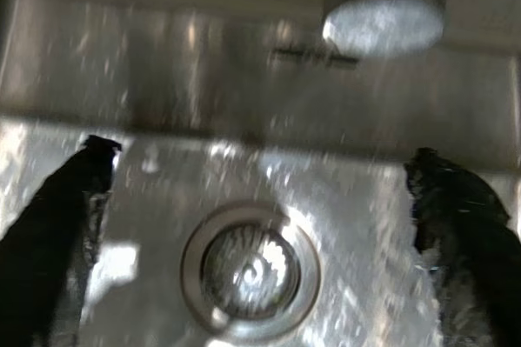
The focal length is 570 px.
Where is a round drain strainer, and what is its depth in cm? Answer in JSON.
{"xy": [248, 266], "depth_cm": 45.8}
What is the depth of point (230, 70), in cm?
32.7
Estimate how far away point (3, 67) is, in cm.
35.6
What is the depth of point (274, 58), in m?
0.307
